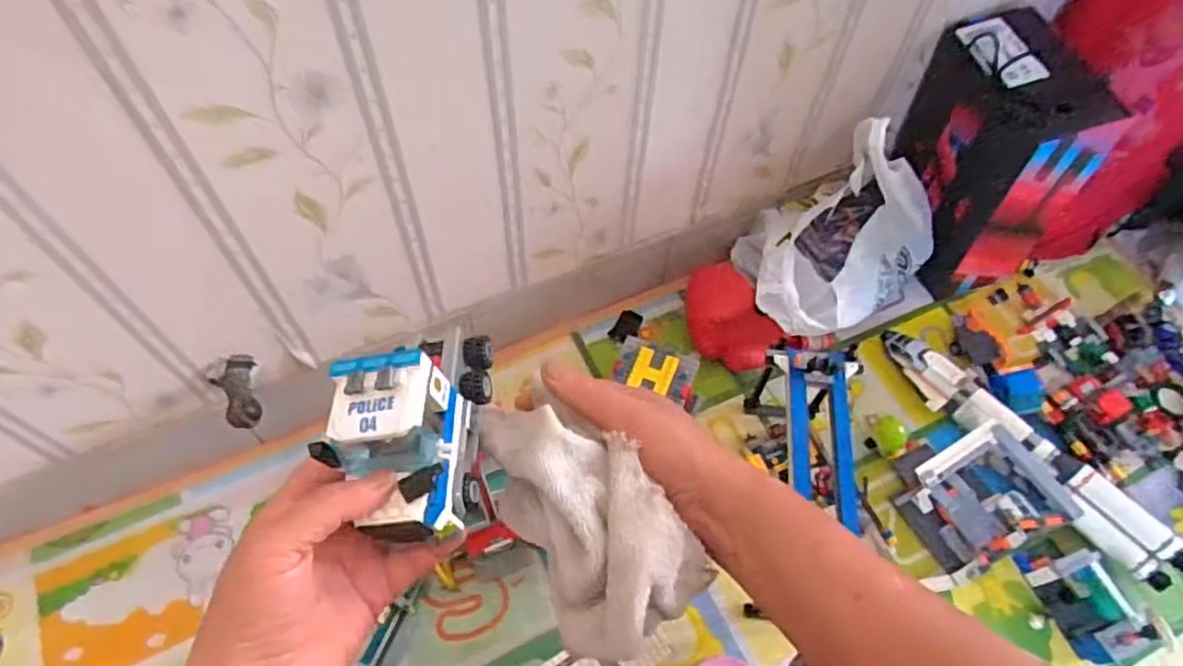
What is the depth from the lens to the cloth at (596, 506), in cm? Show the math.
Opposite edges: (534, 385), (655, 629)
Real size across the view: about 15.1 cm
Size in the image = sqrt((655 - 534)^2 + (629 - 385)^2) = 272 px
Focal length: about 700 px
Depth = focal length * real size / size in the image = 700 * 15.1 / 272 = 38.9 cm
